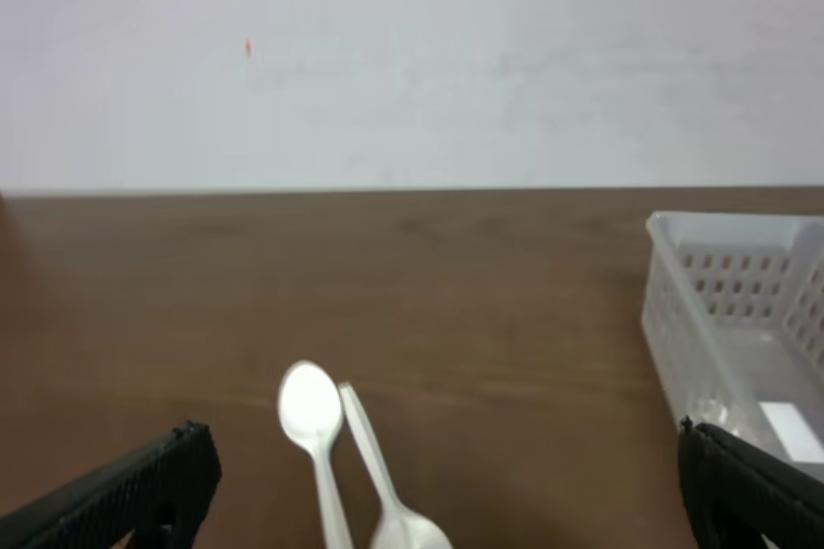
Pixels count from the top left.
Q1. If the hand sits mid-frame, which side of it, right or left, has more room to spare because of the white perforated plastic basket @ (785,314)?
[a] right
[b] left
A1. b

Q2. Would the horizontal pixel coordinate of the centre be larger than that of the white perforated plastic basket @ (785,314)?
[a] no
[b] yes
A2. a

